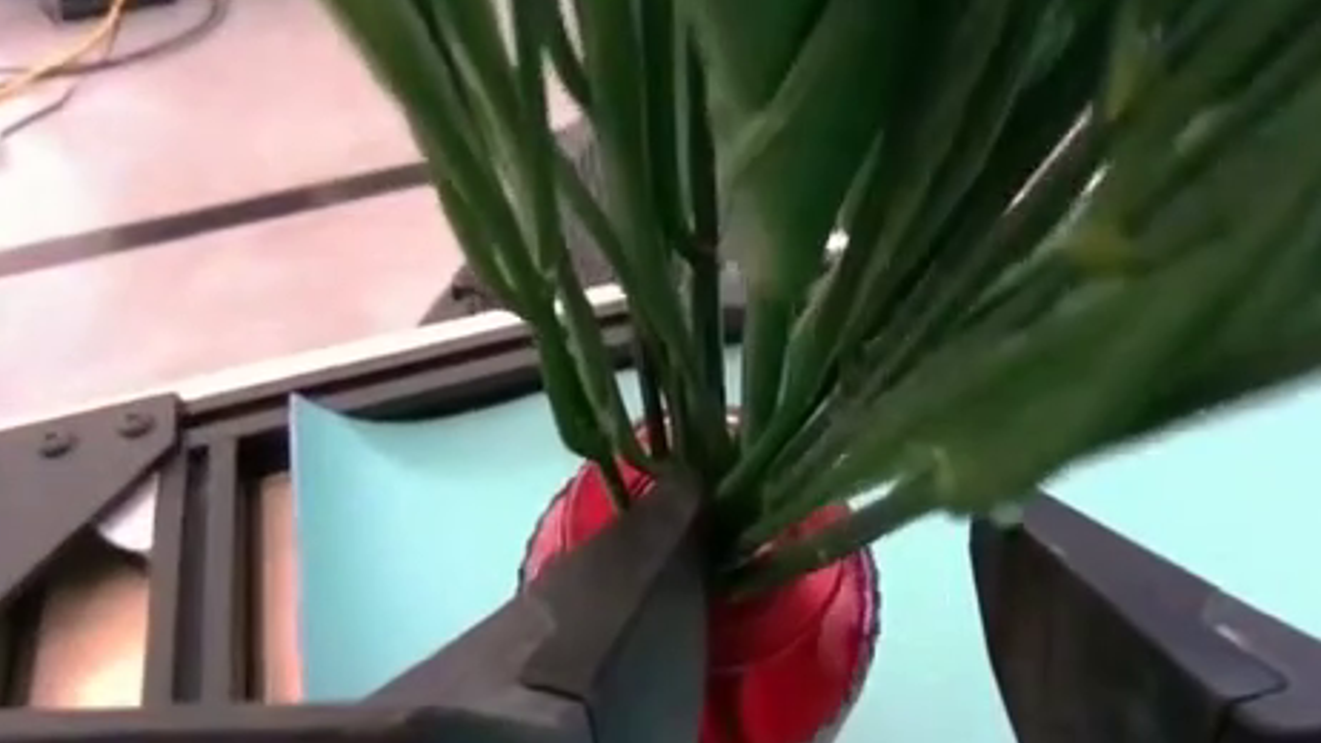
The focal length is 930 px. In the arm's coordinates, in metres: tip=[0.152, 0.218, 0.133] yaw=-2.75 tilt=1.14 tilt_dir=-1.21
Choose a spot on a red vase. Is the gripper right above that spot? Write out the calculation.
Red vase: at (790, 638)
Spot straight below the gripper: (844, 522)
Error right in the image ≈ -0.006 m
Error up in the image ≈ -0.008 m
Image right, in the arm's axes = (cos(yaw), sin(yaw)) = (cos(-2.75), sin(-2.75)) = (-0.924, -0.382)
Image up, in the arm's axes = (-sin(yaw), cos(yaw)) = (0.382, -0.924)
Move = error right × image right + error up × image up = -0.006 × (-0.924, -0.382) + (-0.008) × (0.382, -0.924) = (0.002, 0.010) m
Goal = tip + move = (0.152, 0.218) + (0.002, 0.010) = (0.154, 0.228) m
Length of the move = √(0.002² + 0.010²) = 0.010 m
Lined up (within 0.02 m)? 0.010 < 0.02, so yes
